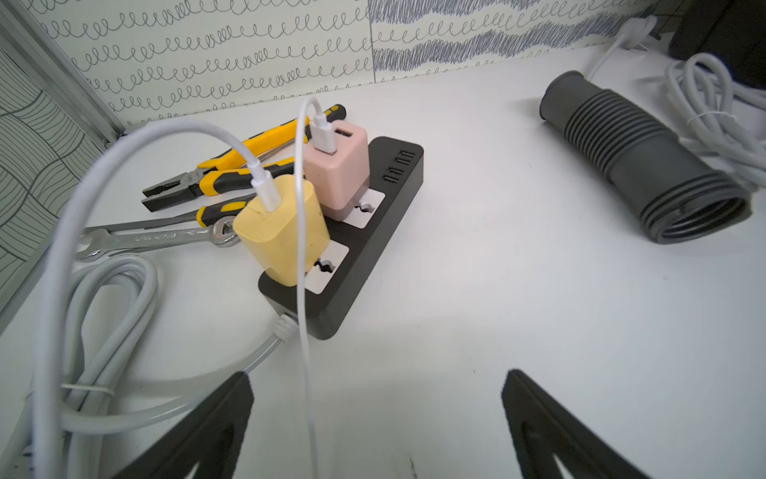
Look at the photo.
1. How far should the end effector advance along its axis to be level with the black power strip? No need to be exact.
6 inches.
2. Would the tool's pointing direction hit within 1 inch of the black power strip?
No.
